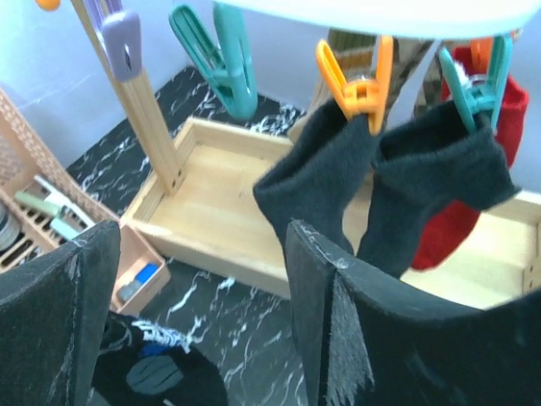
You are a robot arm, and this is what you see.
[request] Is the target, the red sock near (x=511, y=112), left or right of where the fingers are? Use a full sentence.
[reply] The lateral correction needed for the red sock near (x=511, y=112) is to the right.
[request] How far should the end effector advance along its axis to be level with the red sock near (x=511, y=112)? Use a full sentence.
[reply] Measured along the approach axis, the fingertips are short of the red sock near (x=511, y=112) by 9.8 cm.
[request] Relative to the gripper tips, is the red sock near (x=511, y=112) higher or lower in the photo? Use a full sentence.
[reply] In the photo, the red sock near (x=511, y=112) appears higher than the gripper tips.
